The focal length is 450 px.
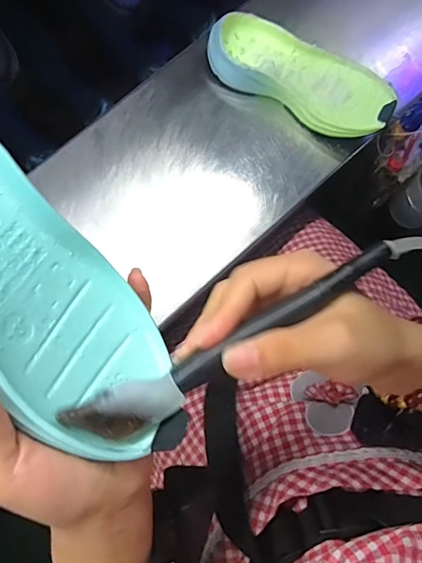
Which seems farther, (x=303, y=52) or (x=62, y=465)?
(x=303, y=52)

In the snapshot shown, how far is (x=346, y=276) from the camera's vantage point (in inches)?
8.43

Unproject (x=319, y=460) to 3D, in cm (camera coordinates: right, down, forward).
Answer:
(8.6, 14.2, 35.5)

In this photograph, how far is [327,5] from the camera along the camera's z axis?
58.5cm

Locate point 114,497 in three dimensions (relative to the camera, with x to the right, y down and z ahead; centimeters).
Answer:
(-4.6, 10.3, 21.3)

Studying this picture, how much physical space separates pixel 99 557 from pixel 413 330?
0.20 m

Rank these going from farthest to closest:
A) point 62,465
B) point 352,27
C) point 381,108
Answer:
point 352,27, point 381,108, point 62,465

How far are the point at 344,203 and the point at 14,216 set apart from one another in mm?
644

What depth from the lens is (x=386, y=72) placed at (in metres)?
0.57

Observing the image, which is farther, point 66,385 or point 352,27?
point 352,27

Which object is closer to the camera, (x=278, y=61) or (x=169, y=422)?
(x=169, y=422)

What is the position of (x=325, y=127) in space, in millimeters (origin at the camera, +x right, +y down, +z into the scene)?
(135, -181, 527)

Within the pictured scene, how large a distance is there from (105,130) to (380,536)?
1.587 feet

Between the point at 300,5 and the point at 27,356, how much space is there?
0.58m

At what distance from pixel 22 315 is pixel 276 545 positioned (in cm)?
25.1

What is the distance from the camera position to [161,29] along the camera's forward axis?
64.2 cm

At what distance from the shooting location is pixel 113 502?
21.4cm

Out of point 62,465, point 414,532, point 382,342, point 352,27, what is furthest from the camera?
point 352,27

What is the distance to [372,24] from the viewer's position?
59.7 cm

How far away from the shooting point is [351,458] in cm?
35.7

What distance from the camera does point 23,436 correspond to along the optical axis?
0.20 metres

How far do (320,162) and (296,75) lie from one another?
0.11 m

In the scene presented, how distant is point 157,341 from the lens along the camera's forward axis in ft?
0.79
